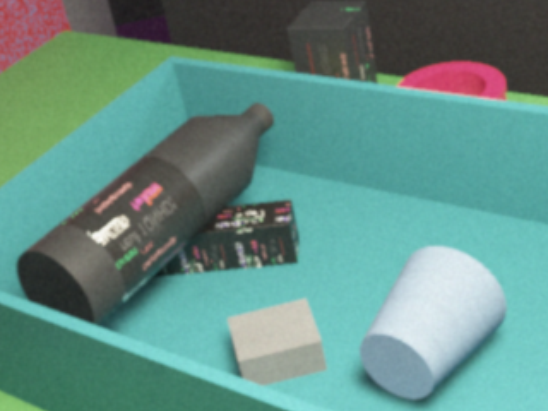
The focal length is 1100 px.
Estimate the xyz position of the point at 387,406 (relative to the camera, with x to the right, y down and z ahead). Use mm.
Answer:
(86, 155, 873)

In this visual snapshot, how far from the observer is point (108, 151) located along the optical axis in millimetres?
1128

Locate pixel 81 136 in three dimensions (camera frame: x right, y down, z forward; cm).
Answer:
(-19.4, -7.0, 109.0)

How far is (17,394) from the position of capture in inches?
37.37

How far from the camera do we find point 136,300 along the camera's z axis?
3.411 feet

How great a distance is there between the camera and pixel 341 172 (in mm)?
1138

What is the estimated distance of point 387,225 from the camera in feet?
3.514

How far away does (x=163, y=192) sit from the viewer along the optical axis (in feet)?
3.136

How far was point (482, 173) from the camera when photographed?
1038mm

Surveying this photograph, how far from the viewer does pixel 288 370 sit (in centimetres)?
91.1

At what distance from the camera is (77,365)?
0.854m
